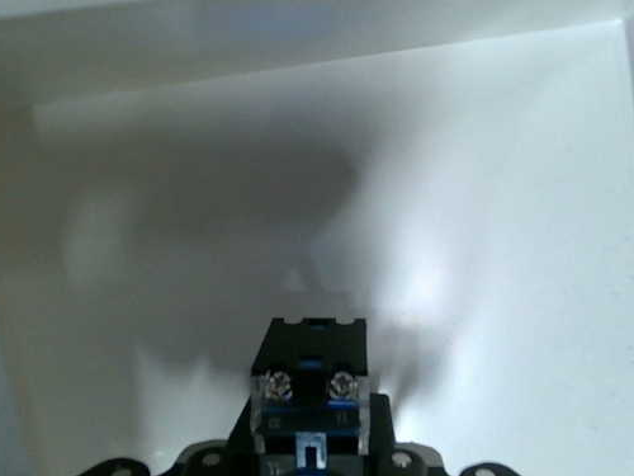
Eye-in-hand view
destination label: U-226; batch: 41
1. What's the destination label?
The destination label is U-226.
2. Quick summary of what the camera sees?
A black gripper with two screws showing points into an empty-looking white tray or box with soft shadows and a bright glare on its surface.
3. Could you figure out which of point (420, 222) and the point located at (310, 415) is farther away? Answer in a sentence.
Point (420, 222) is the more distant one.
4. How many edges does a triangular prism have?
Nine edges
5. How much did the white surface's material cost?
The photo can't tell me what it cost.
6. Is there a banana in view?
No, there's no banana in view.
